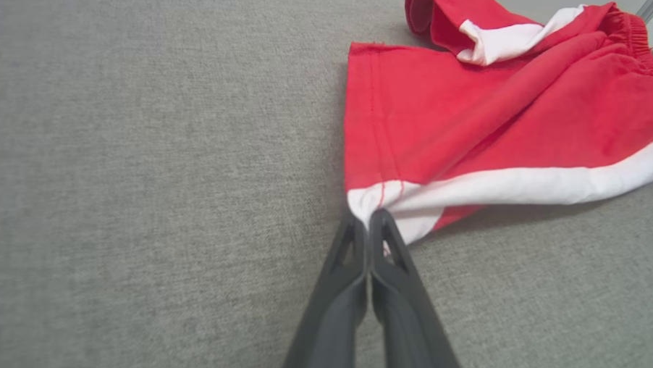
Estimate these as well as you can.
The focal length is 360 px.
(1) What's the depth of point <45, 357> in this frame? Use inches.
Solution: Approximately 3.9 in
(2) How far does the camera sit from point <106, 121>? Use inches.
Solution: Approximately 5.9 in
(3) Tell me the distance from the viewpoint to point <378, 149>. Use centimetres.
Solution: Approximately 13.8 cm
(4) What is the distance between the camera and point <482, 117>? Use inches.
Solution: Approximately 6.2 in
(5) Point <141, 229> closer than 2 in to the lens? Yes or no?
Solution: No
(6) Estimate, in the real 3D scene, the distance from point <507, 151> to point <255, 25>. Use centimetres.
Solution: Approximately 16.2 cm
